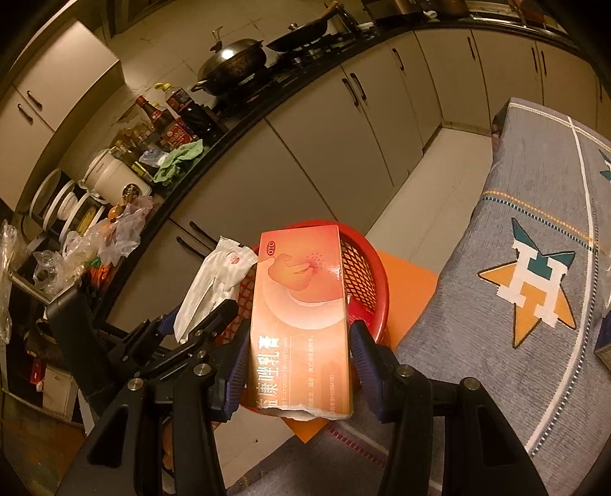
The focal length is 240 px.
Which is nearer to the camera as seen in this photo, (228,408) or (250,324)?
(228,408)

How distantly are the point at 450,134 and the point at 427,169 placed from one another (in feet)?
1.363

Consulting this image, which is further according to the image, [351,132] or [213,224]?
[351,132]

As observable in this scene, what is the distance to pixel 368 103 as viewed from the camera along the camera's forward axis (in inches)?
30.37

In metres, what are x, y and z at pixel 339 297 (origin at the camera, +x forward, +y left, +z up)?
(0.113, -0.019, -0.017)

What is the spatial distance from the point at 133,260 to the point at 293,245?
0.598 meters

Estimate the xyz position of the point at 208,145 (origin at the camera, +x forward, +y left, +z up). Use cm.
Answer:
(57.3, 26.7, 33.8)

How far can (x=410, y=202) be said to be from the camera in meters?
1.082

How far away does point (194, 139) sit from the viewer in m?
0.645

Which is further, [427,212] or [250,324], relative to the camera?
[427,212]

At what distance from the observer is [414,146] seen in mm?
1082

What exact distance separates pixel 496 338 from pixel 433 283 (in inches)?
8.90

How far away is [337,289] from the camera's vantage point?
0.380 feet

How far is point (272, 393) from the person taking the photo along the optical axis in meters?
0.092

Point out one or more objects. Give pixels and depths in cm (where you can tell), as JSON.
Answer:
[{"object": "basket", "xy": [367, 267]}, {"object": "orange box", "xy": [302, 317], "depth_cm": 11.0}, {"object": "table", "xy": [535, 267]}, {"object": "orange mat", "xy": [409, 282], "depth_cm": 34.6}]

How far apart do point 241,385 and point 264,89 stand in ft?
2.909

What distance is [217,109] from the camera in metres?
0.819

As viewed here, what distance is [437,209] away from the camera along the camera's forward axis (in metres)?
0.980
